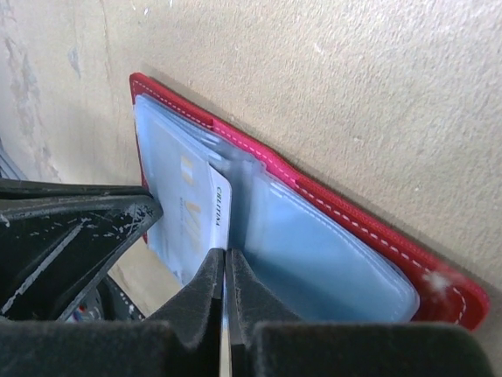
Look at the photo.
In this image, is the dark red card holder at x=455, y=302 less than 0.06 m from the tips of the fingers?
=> no
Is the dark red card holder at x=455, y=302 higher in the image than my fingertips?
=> no
